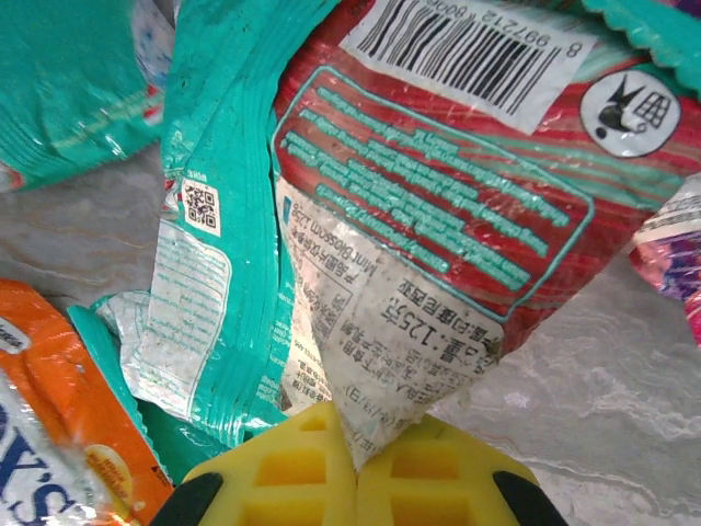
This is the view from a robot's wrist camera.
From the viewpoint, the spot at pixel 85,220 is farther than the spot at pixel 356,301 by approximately four inches.
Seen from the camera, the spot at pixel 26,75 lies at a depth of five inches.
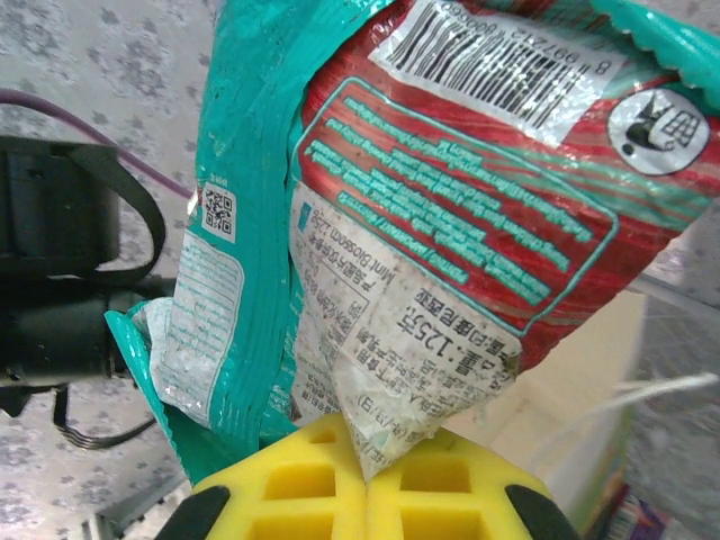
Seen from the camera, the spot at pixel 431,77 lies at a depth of three inches.
